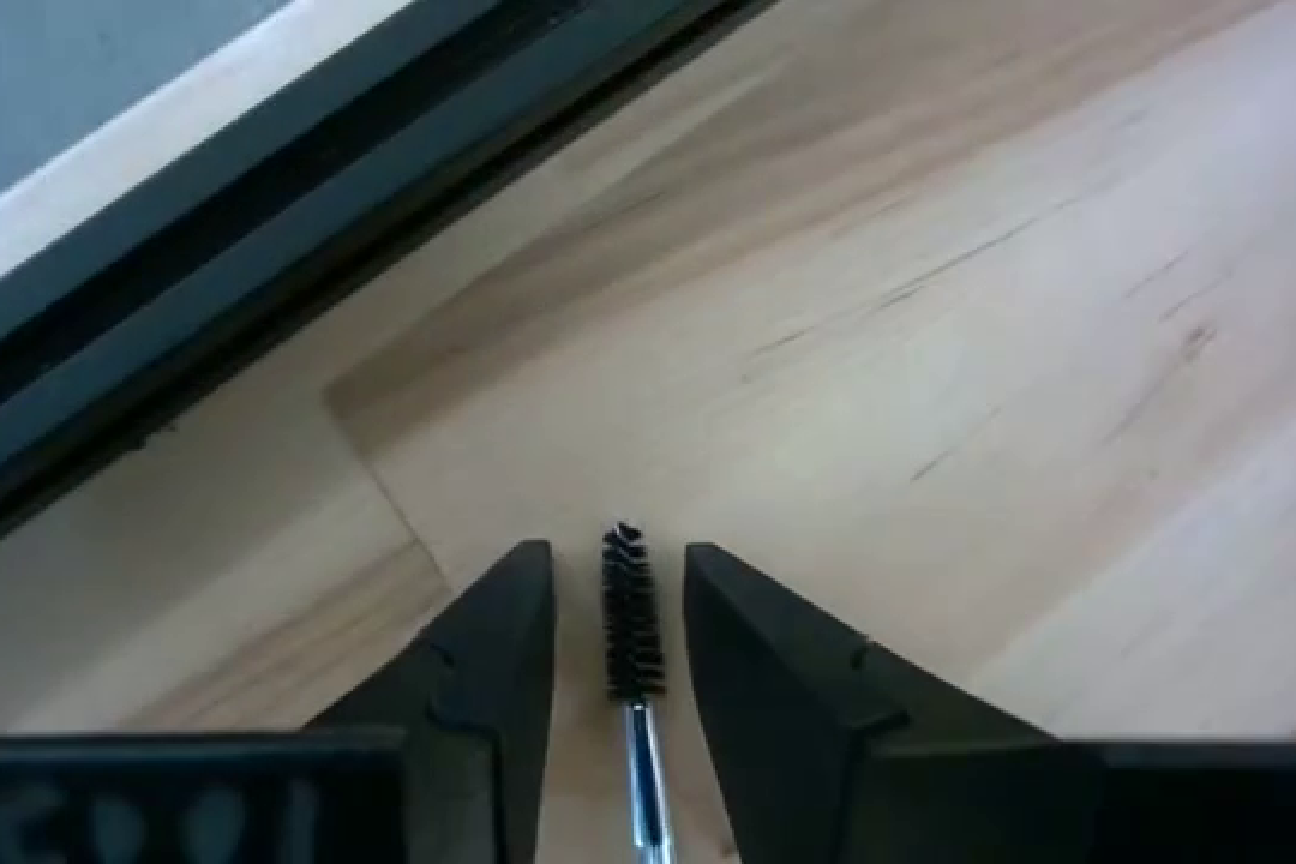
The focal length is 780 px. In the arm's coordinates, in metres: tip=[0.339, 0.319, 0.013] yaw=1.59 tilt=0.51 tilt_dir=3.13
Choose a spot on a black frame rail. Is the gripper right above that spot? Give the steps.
Black frame rail: pixel (258, 195)
Going straight down, the gripper lands at: (623, 574)
Error right in the image ≈ -0.045 m
Error up in the image ≈ 0.044 m
Image right, in the arm's axes = (cos(yaw), sin(yaw)) = (cos(1.59), sin(1.59)) = (-0.019, 1.000)
Image up, in the arm's axes = (-sin(yaw), cos(yaw)) = (-1.000, -0.019)
Move = error right × image right + error up × image up = -0.045 × (-0.019, 1.000) + 0.044 × (-1.000, -0.019) = (-0.043, -0.046) m
Target = tip + move = (0.339, 0.319) + (-0.043, -0.046) = (0.296, 0.273) m
Length of the move = √((-0.043)² + (-0.046)²) = 0.063 m
Lined up (within 0.02 m)? 0.063 ≥ 0.02, so no
